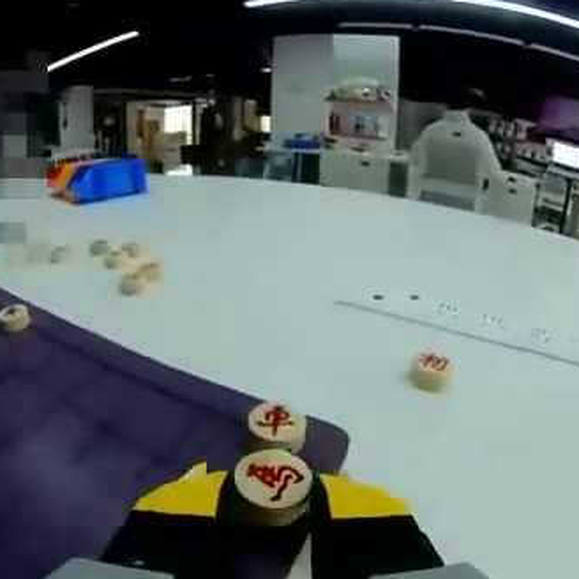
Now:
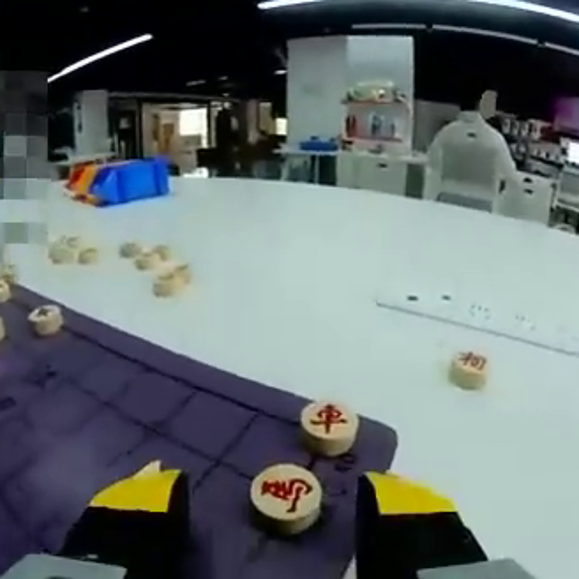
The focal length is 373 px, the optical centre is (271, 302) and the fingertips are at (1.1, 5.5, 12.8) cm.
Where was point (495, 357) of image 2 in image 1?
[457, 358]
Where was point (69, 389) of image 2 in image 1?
[32, 386]
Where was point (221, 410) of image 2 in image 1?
[173, 409]
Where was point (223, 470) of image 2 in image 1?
[167, 468]
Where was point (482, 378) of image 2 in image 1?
[443, 379]
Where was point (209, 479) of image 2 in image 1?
[155, 477]
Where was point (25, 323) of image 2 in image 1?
out of view
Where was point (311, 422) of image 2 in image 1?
[258, 424]
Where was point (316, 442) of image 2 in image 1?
[263, 443]
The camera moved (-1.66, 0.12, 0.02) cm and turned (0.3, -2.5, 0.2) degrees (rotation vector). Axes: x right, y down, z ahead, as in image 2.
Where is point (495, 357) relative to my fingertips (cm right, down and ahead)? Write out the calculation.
Match in image 1: (457, 358)
Lens distortion: too large to triangulate
Depth ≈ 22.4 cm
Right of the camera ≈ 15.6 cm
Down from the camera ≈ 3.8 cm
Offset = (right, down, depth) − fingertips = (15.6, 3.8, 22.4) − (1.1, 5.5, 12.8) = (14.5, -1.7, 9.6) cm
If I closed now, would that point be between the fingertips? no
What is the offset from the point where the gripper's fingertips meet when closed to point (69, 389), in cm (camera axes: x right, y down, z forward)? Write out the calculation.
Match in image 1: (32, 386)
Lens distortion: too large to triangulate
Depth ≈ 19.1 cm
Right of the camera ≈ -11.8 cm
Down from the camera ≈ 5.1 cm
Offset = (right, down, depth) − fingertips = (-11.8, 5.1, 19.1) − (1.1, 5.5, 12.8) = (-12.9, -0.4, 6.3) cm
If I closed now, would that point be between the fingertips? no
